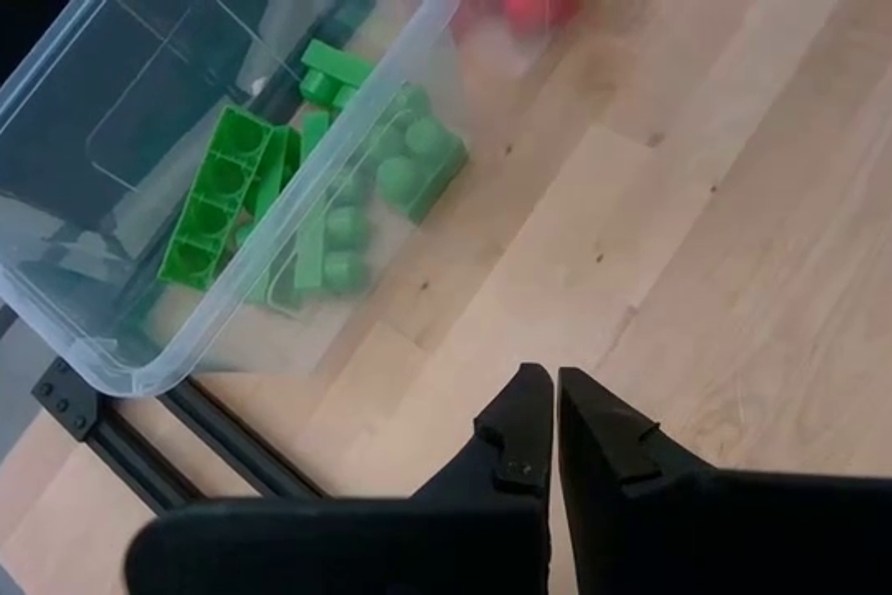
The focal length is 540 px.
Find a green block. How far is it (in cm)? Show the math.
Position in the image: (200, 245)
Edges: (185, 284), (249, 114)
Size in the image = sqrt((249 - 185)**2 + (284 - 114)**2) = 182 px
True size ~ 12.8 cm
Depth = focal length * true size / size in the image = 540 * 12.8 / 182 = 38.0 cm
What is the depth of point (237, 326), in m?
0.27
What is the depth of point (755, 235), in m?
0.33
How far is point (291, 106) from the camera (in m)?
0.41
